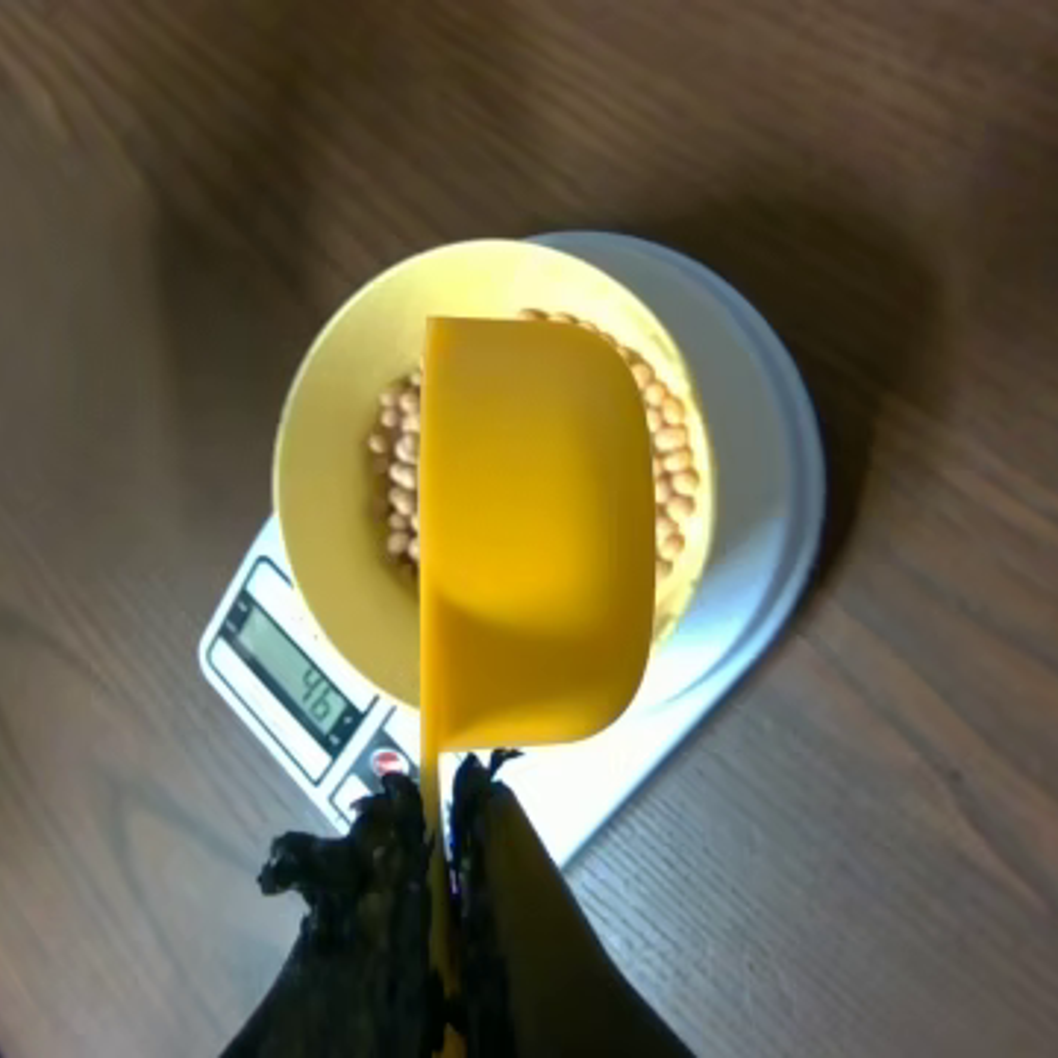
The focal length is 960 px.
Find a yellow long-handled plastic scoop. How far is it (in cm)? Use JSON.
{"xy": [548, 577], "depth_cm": 9.3}
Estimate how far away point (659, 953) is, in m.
0.30
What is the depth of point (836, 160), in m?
0.27
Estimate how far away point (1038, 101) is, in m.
0.24
